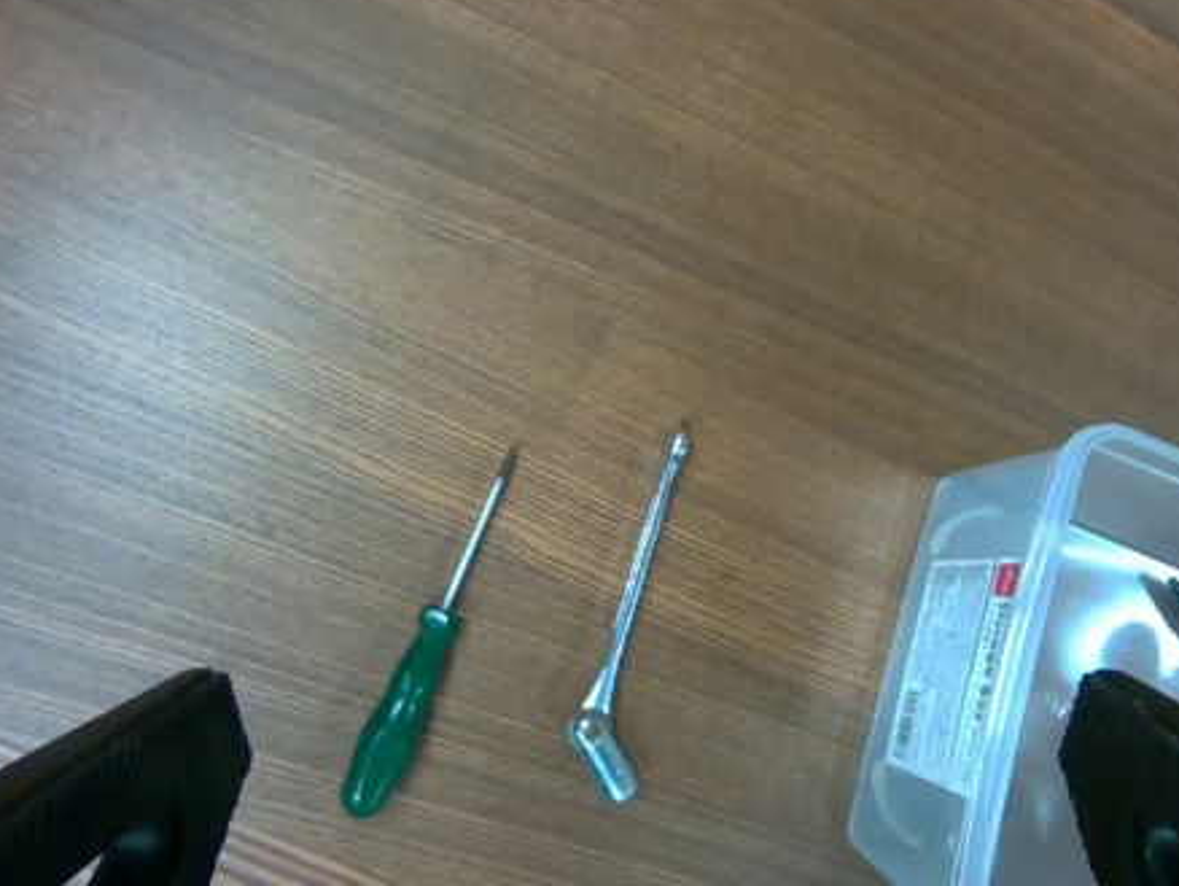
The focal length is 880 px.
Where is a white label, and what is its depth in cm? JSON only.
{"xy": [956, 642], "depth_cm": 31.5}
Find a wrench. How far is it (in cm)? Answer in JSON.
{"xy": [590, 733], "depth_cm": 33.0}
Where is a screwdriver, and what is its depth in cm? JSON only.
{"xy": [386, 747], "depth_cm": 30.5}
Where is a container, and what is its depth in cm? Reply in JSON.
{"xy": [973, 820], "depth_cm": 26.4}
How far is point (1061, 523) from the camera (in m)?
0.286
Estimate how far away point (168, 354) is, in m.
0.315
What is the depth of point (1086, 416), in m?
0.416
